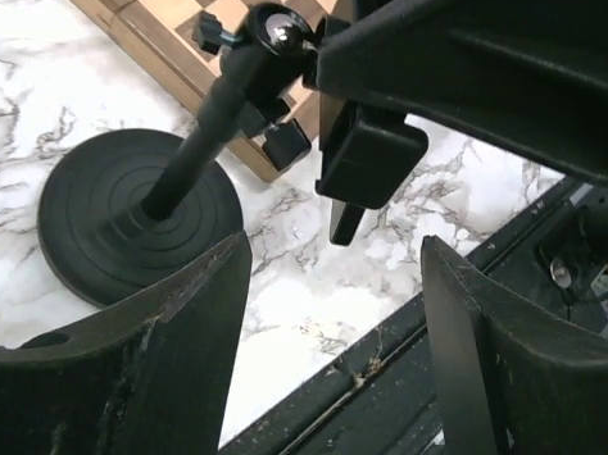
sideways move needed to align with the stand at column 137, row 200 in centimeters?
left by 11.8 cm

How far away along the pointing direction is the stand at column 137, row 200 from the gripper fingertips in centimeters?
9.4 cm

